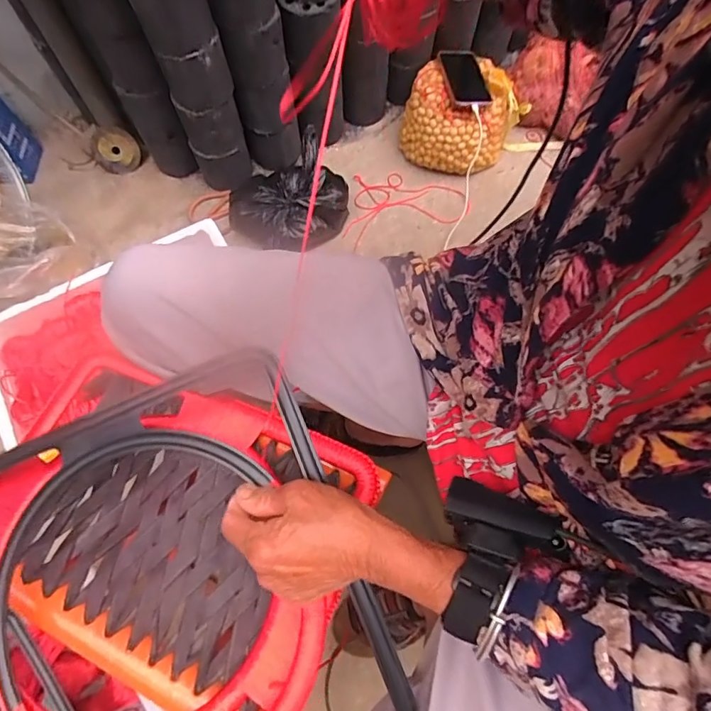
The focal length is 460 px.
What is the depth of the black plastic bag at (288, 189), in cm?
86.1
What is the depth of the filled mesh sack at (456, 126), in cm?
91.0
